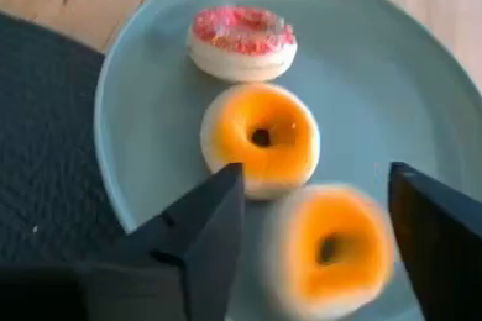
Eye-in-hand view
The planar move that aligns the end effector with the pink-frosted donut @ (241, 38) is 0.028 m left and 0.024 m up.
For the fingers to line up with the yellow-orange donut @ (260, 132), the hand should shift 0.019 m left.
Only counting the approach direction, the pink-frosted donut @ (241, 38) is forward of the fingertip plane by 0.072 m.
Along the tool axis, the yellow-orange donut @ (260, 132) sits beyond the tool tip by 0.052 m.
